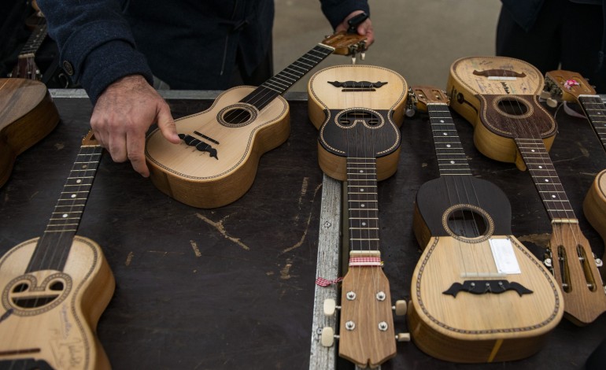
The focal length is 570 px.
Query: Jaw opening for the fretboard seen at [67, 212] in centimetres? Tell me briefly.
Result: About 3.5 cm across.
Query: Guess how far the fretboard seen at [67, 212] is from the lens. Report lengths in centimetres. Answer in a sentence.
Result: The camera is 75.1 cm from the fretboard seen at [67, 212].
